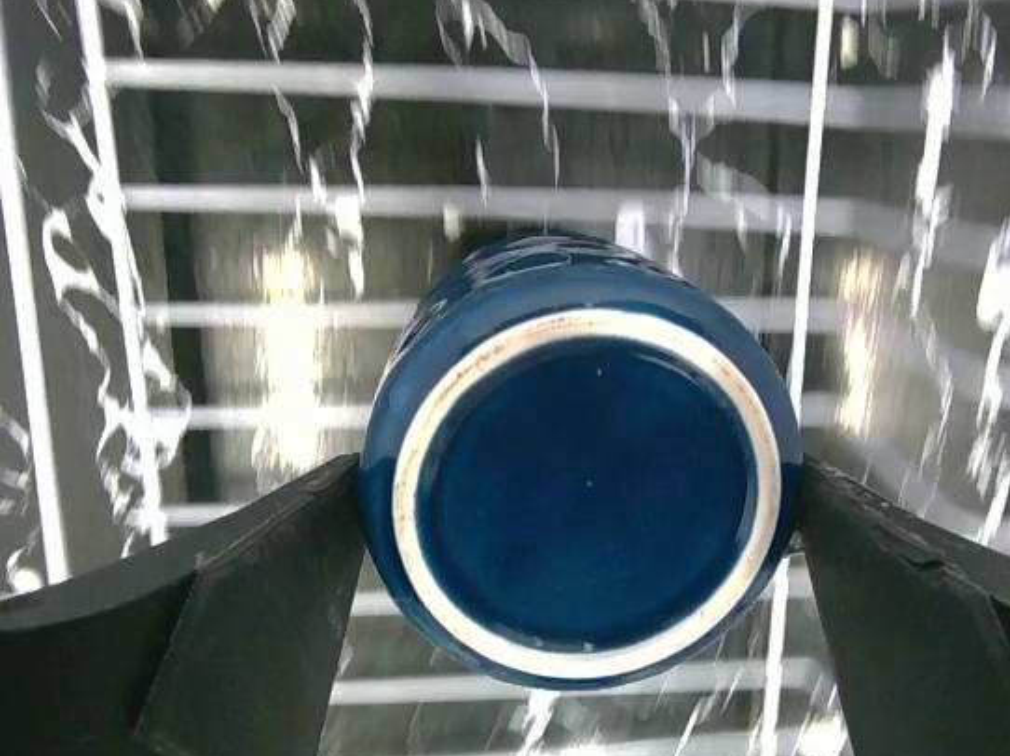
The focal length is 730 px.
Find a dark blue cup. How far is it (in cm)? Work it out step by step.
Position in the image: (582, 472)
Edges: (473, 665), (683, 279)
Apparent size = √((683 − 473)² + (665 − 279)²) = 439 px
Physical size ≈ 7.8 cm
Distance from the camera = focal length × physical size / apparent size = 730 × 7.8 / 439 = 13.0 cm
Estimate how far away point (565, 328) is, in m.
0.118
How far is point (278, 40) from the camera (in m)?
0.203
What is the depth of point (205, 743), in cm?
8.2
